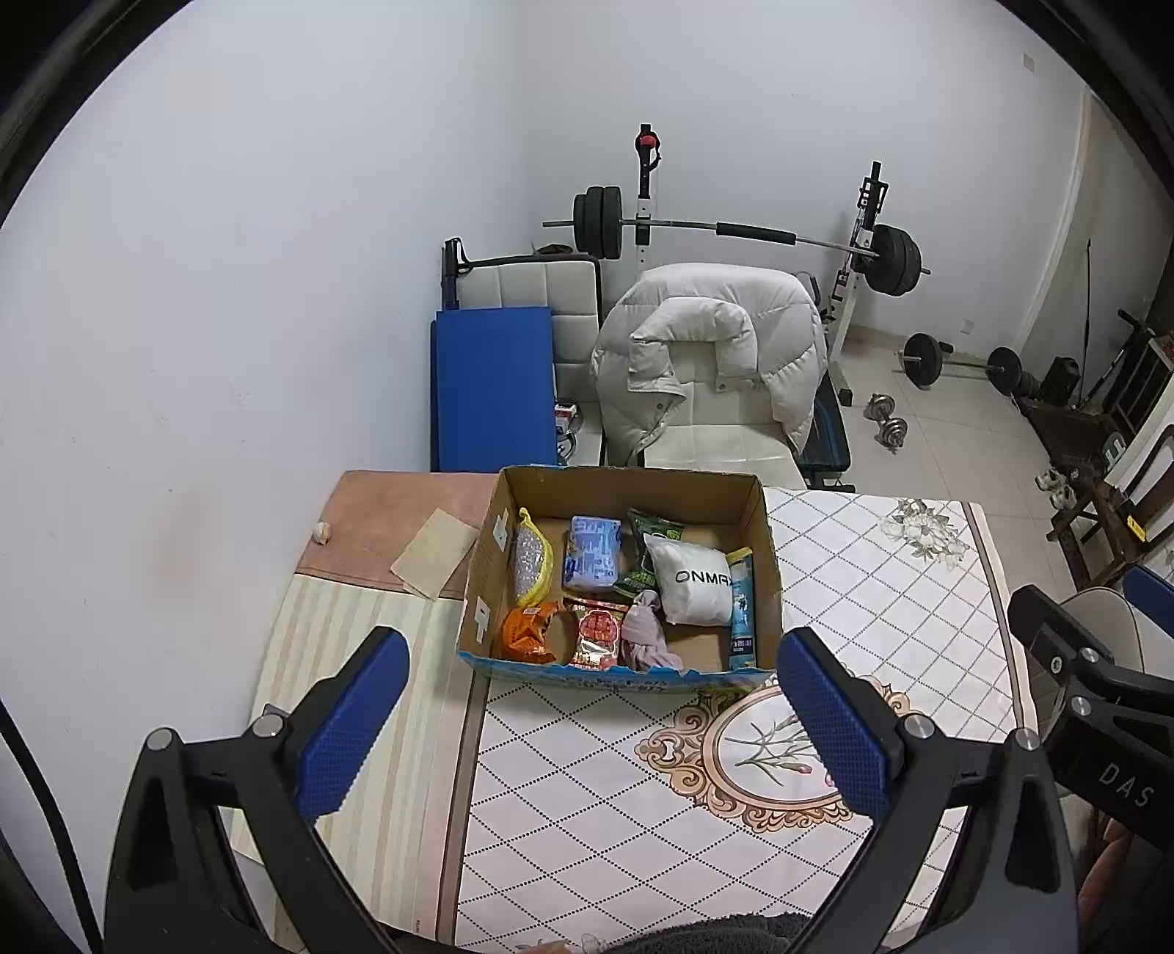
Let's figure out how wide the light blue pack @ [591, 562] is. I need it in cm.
The light blue pack @ [591, 562] is approximately 7.3 cm in width.
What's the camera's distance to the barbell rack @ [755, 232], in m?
The camera is separated from the barbell rack @ [755, 232] by 1.538 m.
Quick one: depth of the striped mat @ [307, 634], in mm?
From the lens, the striped mat @ [307, 634] is about 557 mm away.
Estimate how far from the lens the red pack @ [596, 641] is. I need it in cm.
The red pack @ [596, 641] appears at a camera distance of 50.7 cm.
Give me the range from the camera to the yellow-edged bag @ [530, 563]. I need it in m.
Measured from the camera, the yellow-edged bag @ [530, 563] is 0.571 m away.
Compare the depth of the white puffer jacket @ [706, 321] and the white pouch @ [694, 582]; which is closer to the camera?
For the white puffer jacket @ [706, 321] versus the white pouch @ [694, 582], closer to the camera is the white pouch.
